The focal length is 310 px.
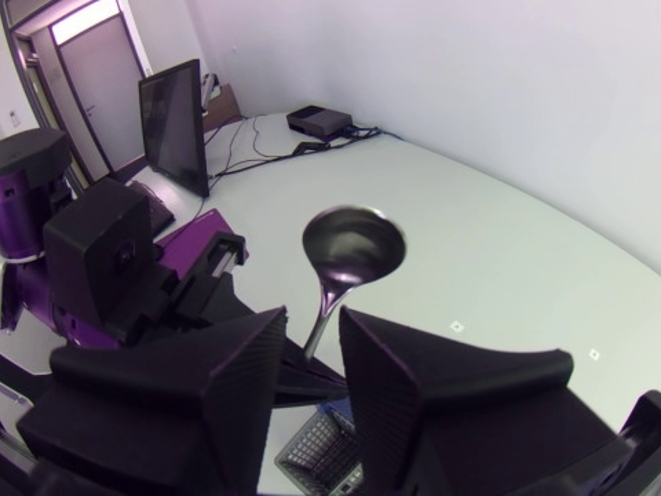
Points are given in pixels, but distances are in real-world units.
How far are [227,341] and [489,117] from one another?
0.710 meters

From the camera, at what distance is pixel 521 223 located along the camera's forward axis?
53.3 centimetres

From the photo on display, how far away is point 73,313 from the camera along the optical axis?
0.109 metres

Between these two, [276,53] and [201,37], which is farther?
[201,37]

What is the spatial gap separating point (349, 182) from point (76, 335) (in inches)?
26.72

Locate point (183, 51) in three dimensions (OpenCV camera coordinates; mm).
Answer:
(-1154, -1551, 1929)

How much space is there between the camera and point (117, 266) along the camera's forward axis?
10.9cm

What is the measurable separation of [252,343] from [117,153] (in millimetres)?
4550

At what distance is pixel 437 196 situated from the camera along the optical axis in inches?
25.27

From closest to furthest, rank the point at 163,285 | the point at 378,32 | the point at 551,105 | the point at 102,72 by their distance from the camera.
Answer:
the point at 163,285 < the point at 551,105 < the point at 378,32 < the point at 102,72

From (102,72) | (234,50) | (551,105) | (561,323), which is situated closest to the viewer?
(561,323)

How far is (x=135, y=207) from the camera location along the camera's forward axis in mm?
110

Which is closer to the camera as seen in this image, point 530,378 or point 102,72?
point 530,378

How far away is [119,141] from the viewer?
3.311 metres

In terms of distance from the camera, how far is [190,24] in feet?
5.725

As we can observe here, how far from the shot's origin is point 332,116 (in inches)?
37.49

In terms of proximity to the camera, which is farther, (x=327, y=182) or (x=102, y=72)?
(x=102, y=72)

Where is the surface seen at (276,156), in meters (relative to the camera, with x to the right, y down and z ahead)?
(-0.167, -0.283, 0.931)

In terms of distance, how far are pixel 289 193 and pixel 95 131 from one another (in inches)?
157.96

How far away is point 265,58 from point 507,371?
1.540 metres

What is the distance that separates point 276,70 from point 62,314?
139.5 cm

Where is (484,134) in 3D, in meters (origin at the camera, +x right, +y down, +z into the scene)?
(0.354, -0.254, 0.622)

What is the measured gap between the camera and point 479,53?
1.638 ft
